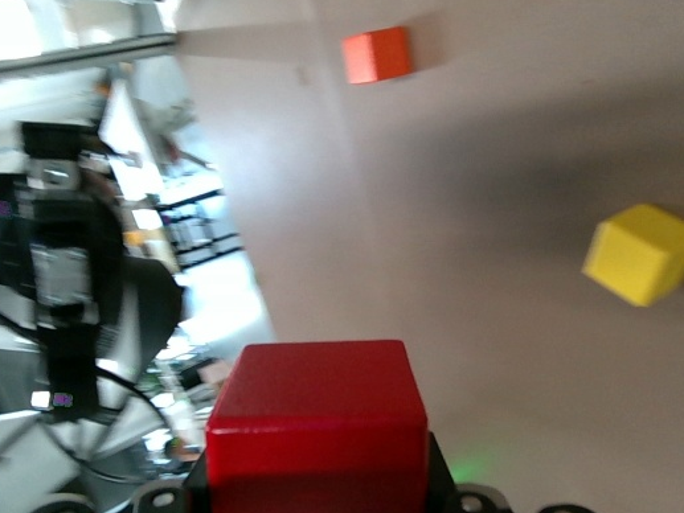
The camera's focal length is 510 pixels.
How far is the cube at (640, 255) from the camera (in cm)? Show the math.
Actual size ≈ 6.9 cm
Endpoints: (620, 297), (664, 210)
Size in the image = √((664 - 620)² + (297 - 210)²) = 97 px
Distance = focal length × actual size / size in the image = 510 × 6.9 / 97 = 36.3 cm
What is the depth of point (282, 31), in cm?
77.1
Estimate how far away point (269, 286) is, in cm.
133.2
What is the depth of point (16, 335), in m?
0.298
